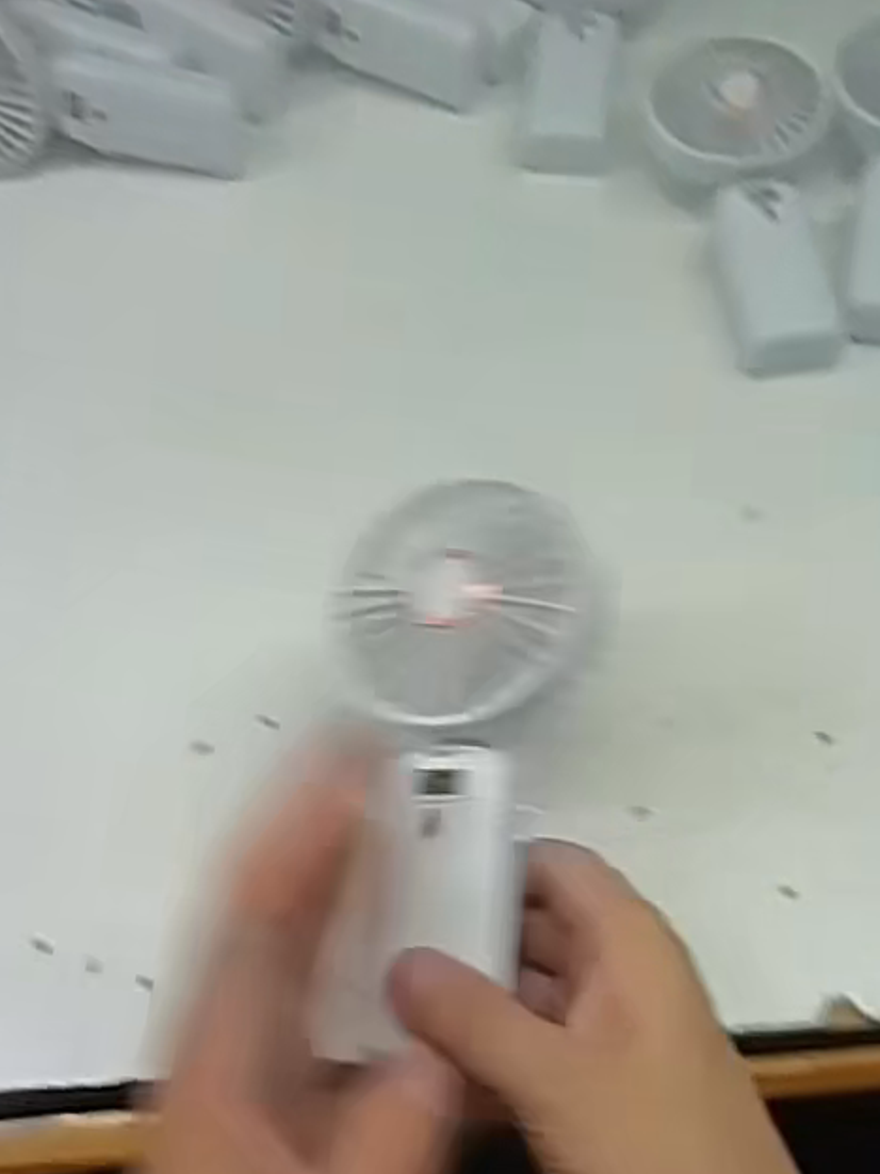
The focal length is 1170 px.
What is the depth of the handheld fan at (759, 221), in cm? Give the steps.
Edges: (734, 35), (754, 376)
Real span ≈ 16.0 cm
Apparent span = √((754 - 734)² + (376 - 35)²) = 342 px
Depth = focal length · real span / apparent span = 1170 · 16.0 / 342 = 54.7 cm
